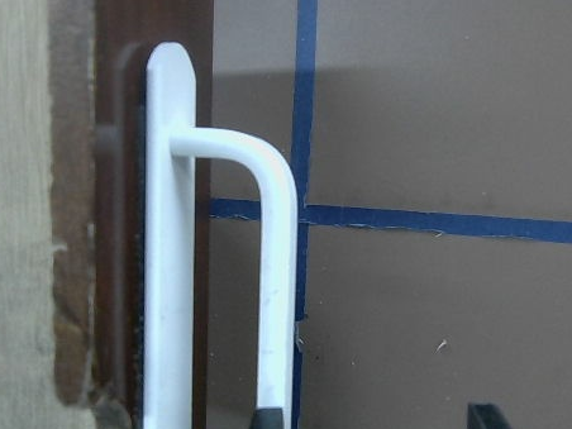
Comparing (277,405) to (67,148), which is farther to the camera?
(277,405)

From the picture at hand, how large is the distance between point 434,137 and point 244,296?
126mm

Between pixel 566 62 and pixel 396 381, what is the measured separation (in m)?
0.171

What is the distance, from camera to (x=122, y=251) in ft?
0.424

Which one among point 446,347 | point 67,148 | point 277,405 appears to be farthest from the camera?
point 446,347

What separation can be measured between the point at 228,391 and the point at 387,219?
12.5 cm

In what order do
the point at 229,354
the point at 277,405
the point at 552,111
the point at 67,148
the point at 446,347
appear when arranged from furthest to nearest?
the point at 229,354, the point at 446,347, the point at 552,111, the point at 277,405, the point at 67,148

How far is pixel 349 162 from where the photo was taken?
287 mm

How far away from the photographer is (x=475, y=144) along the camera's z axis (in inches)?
10.62

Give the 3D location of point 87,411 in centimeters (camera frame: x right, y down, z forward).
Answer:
(-4.2, 4.2, 12.9)

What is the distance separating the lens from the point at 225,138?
137 millimetres

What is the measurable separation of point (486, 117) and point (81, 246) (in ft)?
0.670

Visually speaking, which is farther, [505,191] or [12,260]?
[505,191]

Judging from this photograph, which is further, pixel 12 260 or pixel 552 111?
pixel 552 111

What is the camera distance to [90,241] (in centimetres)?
12.3

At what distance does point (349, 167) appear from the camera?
28.7 centimetres

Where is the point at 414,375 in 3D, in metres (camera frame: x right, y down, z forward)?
(0.063, 0.080, 0.285)

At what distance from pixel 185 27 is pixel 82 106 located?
0.154 ft

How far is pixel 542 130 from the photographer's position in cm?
26.1

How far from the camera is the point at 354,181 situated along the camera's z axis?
287mm

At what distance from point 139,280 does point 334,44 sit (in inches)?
7.42

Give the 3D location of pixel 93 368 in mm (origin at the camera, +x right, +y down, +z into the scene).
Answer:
(-40, 32, 125)

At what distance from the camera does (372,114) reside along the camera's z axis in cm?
28.3
